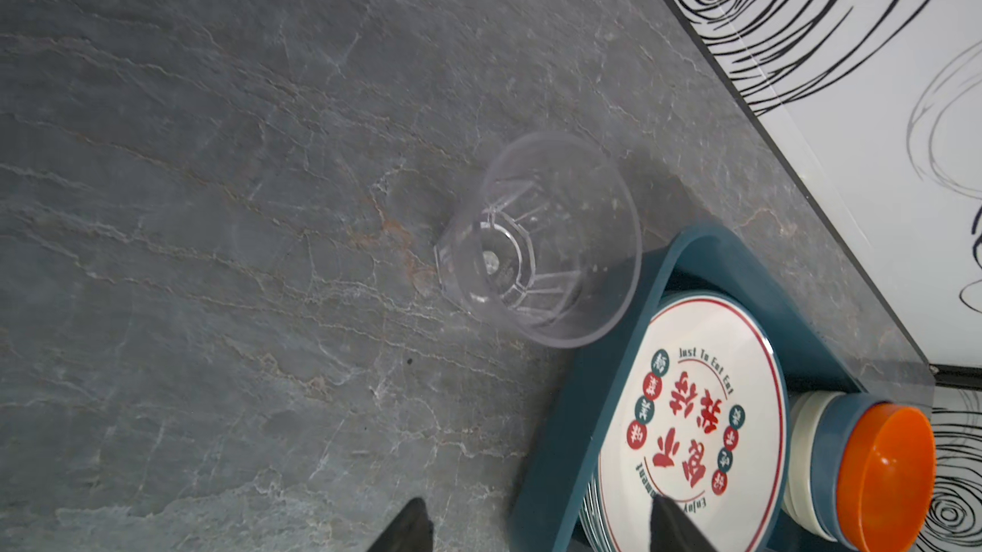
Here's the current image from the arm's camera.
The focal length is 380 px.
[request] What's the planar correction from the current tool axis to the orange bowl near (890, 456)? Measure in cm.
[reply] You'd move 29.4 cm right and 16.8 cm down.
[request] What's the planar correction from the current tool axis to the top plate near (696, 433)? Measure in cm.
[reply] You'd move 11.8 cm right and 12.7 cm down.
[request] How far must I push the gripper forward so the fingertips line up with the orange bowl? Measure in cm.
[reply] 16.5 cm ahead.
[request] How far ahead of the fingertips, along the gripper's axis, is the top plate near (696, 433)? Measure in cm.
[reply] Close to 15.1 cm.
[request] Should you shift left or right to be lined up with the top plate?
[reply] Confirmed: right.
